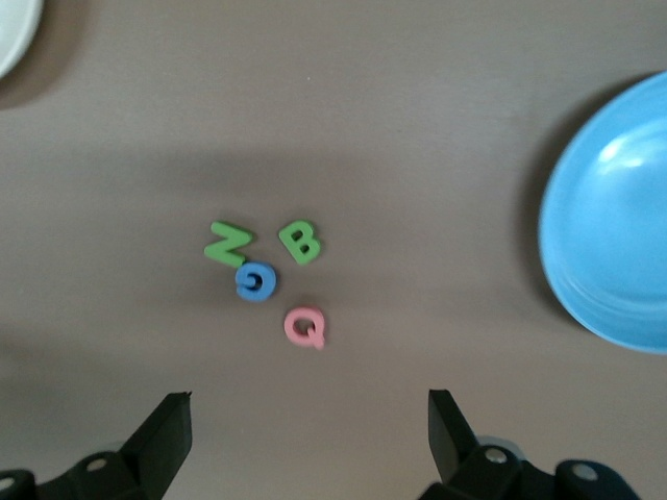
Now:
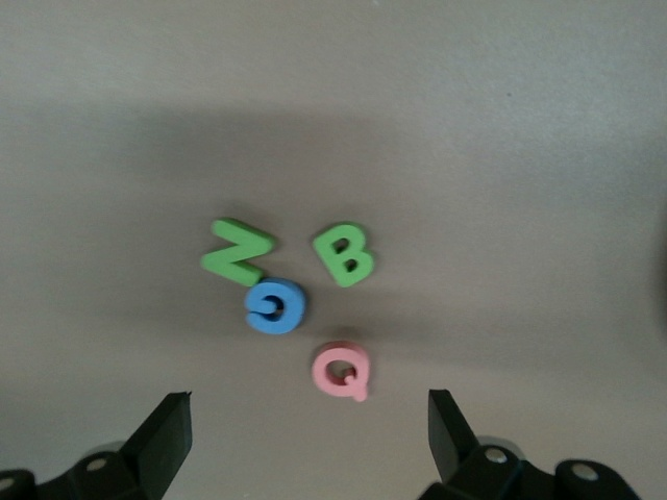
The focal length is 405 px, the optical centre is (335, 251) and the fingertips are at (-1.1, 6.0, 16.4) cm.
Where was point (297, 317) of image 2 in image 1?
[271, 287]
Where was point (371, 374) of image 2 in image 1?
[325, 327]
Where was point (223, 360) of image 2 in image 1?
[221, 323]
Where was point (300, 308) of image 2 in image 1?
[273, 281]
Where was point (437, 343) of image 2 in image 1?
[370, 301]
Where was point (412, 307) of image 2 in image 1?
[350, 276]
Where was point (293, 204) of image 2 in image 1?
[264, 209]
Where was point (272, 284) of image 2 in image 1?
[253, 265]
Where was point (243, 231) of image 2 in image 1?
[232, 229]
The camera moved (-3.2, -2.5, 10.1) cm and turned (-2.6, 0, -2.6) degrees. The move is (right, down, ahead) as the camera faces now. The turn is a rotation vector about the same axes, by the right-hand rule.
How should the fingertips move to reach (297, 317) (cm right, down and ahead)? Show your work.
Same point in image 1: (271, 287)
Lens distortion: small
Corrected for the turn = (271, 287) rotated by (2.6, 0, 2.6) degrees = (270, 266)
Shift in y = 266 - 317 = -51 px
Pixels from centre = 266 - 251 = 15 px
Depth = (focal length · move down - pixels from centre · move ahead) / shift = (405 · (-2.5) - 15 · 10.1) / (-51) = (-1012.5 - 151.5) / (-51) = -1164 / (-51) = 22.8 cm
Right of the camera = (x - centre x) · depth / focal length = (297 - 335) · 22.8 / 405 = -2.1 cm
Down from the camera = (y - centre y) · depth / focal length = (317 - 251) · 22.8 / 405 = 3.7 cm
Offset = (right, down, depth) - fingertips = (-2.1, 3.7, 22.8) - (-1.1, 6.0, 16.4) = (-1.0, -2.3, 6.4) cm
Would closing now pinch that exact spot? no
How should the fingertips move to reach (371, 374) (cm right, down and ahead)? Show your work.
Same point in image 1: (325, 327)
Lens distortion: small
Corrected for the turn = (325, 327) rotated by (2.6, 0, 2.6) degrees = (322, 308)
Shift in y = 308 - 374 = -66 px
Pixels from centre = 308 - 251 = 57 px
Depth = (focal length · move down - pixels from centre · move ahead) / shift = (405 · (-2.5) - 57 · 10.1) / (-66) = (-1012.5 - 575.7) / (-66) = -1588.2 / (-66) = 24.1 cm
Right of the camera = (x - centre x) · depth / focal length = (371 - 335) · 24.1 / 405 = 2.1 cm
Down from the camera = (y - centre y) · depth / focal length = (374 - 251) · 24.1 / 405 = 7.3 cm
Offset = (right, down, depth) - fingertips = (2.1, 7.3, 24.1) - (-1.1, 6.0, 16.4) = (3.2, 1.3, 7.7) cm
Would closing now pinch that exact spot? no
